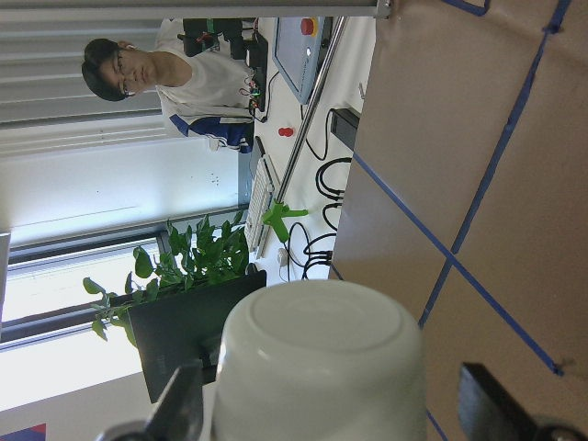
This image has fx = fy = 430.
Can you tell me whether pixel column 289, row 322 or pixel column 292, row 108 is closer to the camera? Tell me briefly.
The closer one is pixel column 289, row 322.
Relative to the camera, is pixel column 310, row 303 nearer than pixel column 474, row 235?
yes
Checking: how far is pixel column 310, row 303 from pixel column 289, row 322? Tell me briefly.
Somewhere around 0.012m.
